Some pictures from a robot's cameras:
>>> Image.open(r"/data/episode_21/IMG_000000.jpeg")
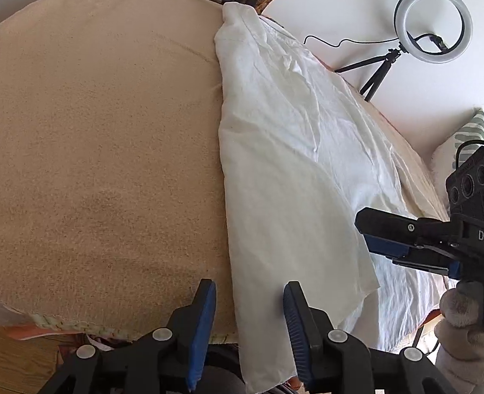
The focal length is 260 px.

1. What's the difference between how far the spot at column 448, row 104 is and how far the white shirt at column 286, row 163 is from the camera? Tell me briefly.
21 inches farther.
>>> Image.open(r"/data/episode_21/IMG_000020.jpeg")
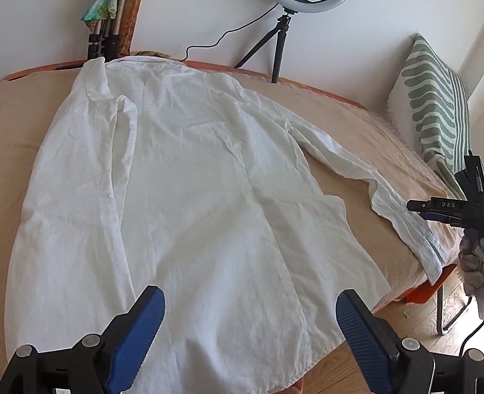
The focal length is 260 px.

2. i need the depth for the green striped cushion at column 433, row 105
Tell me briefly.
The green striped cushion at column 433, row 105 sits about 27 inches away.
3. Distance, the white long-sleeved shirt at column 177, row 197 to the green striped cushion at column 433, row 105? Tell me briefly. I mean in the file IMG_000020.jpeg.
Somewhere around 37 inches.
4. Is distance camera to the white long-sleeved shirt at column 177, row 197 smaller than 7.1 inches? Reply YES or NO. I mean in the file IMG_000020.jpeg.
NO
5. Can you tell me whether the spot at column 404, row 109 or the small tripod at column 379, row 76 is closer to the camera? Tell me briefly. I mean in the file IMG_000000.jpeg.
Pretty sure it's the small tripod at column 379, row 76.
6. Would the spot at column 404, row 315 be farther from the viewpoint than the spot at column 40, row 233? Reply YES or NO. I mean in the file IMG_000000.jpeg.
YES
